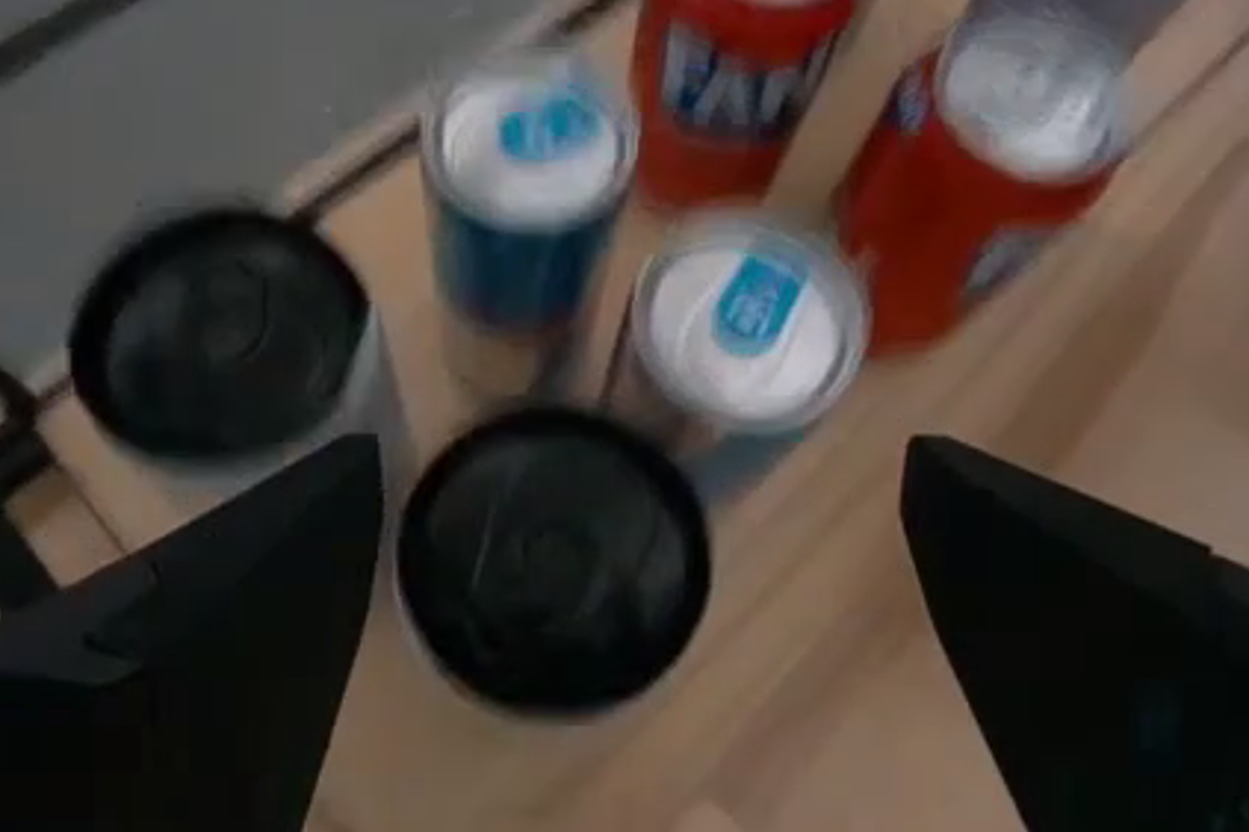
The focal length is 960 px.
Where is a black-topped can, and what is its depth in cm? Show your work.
Location: (544, 556)
Edges: (442, 451), (664, 672)
Span in the image = sqrt((664 - 442)^2 + (672 - 451)^2) = 313 px
Actual span: about 5.3 cm
Distance = focal length * actual span / span in the image = 960 * 5.3 / 313 = 16.3 cm
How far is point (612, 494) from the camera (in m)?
0.168
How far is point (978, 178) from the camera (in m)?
0.254
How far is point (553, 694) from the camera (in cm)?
15.2
